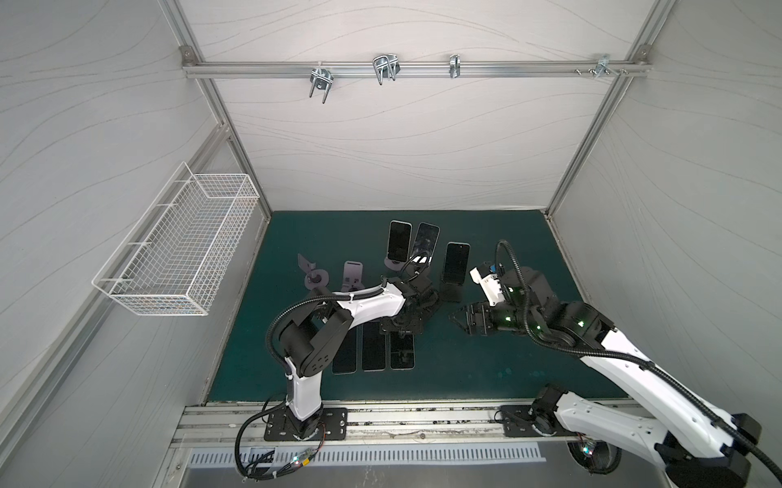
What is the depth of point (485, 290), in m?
0.628
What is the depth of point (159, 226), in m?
0.665
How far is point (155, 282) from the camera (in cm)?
65.1
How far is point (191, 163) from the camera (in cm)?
80.2
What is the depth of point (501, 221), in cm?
124.4
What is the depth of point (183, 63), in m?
0.781
